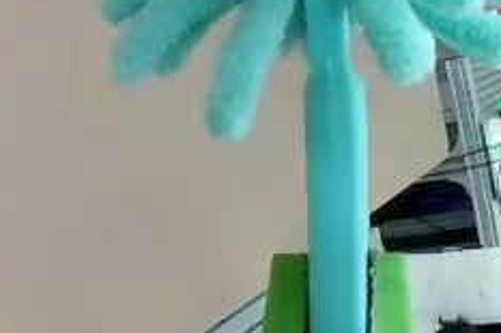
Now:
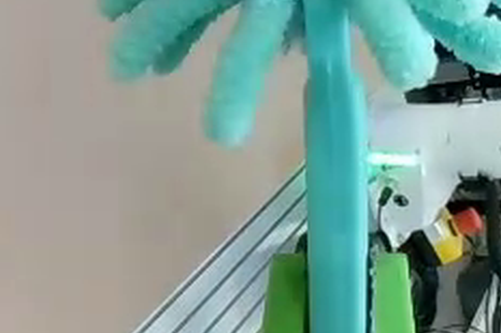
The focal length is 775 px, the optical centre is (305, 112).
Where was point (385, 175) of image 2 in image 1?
hidden
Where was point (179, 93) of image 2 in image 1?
[202, 163]
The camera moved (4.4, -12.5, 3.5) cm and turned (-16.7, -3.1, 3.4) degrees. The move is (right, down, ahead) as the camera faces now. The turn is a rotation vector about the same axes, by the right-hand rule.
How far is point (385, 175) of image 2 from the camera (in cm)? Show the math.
Same point in image 1: hidden, so can't triangulate
Depth by eye ≈ 110.3 cm
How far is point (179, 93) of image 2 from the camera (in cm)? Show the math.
Same point in image 1: (202, 163)
Lens distortion: small
Without the rotation = (202, 163) rotated by (16.7, 3.1, -3.4) degrees = (239, -61)
Disparity in y = -61 - 93 = -154 px
Pixels from centre = -61 - 112 = -173 px
Depth = (focal length · move down - pixels from centre · move ahead) / disparity = (775 · (-12.5) - (-173) · 3.5) / (-154) = (-9687.5 - (-605.5)) / (-154) = -9082 / (-154) = 59.0 cm
